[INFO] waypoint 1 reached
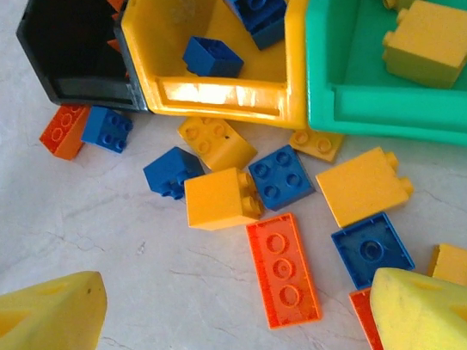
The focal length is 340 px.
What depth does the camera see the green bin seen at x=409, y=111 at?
17.2 cm
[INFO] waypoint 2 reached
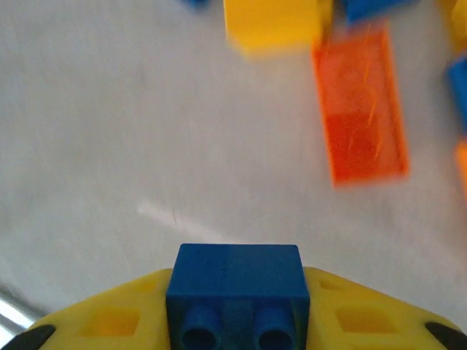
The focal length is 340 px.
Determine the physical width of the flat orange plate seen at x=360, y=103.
3.2 cm
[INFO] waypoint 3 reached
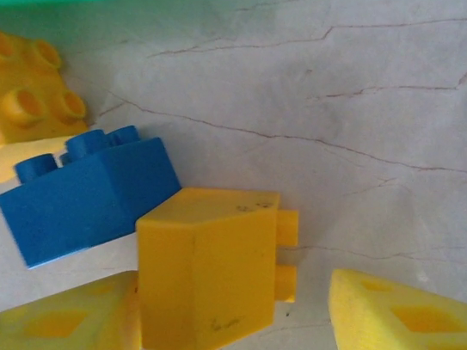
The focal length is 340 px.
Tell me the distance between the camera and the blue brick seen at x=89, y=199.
7.7 cm
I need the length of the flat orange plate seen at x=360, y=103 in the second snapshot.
6.3 cm
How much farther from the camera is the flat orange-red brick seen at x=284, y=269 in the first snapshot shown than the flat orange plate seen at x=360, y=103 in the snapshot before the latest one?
6.4 cm
